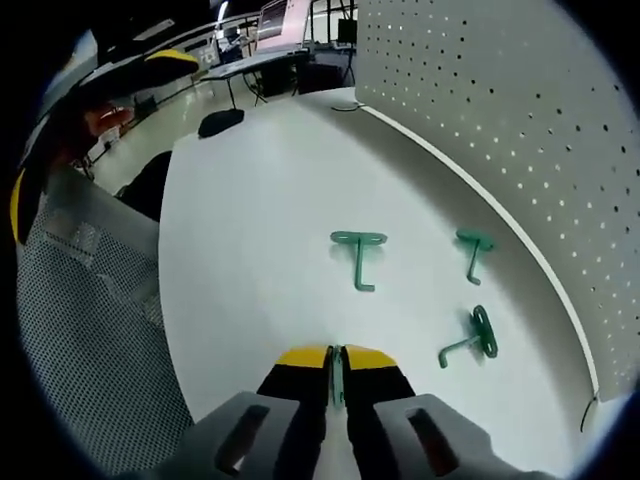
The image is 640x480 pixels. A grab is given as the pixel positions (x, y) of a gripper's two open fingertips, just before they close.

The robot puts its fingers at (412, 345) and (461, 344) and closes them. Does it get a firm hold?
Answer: No

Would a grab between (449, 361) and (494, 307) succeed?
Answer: Yes

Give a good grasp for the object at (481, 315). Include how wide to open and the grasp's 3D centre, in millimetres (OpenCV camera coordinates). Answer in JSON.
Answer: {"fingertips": [[464, 288], [486, 383]], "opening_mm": 82, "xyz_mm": [112, 69, 123]}

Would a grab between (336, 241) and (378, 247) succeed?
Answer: No

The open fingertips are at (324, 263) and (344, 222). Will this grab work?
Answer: Yes

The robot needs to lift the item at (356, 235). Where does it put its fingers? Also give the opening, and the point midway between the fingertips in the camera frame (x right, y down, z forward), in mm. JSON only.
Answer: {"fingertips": [[311, 228], [405, 265]], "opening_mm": 85, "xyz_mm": [20, 0, 171]}

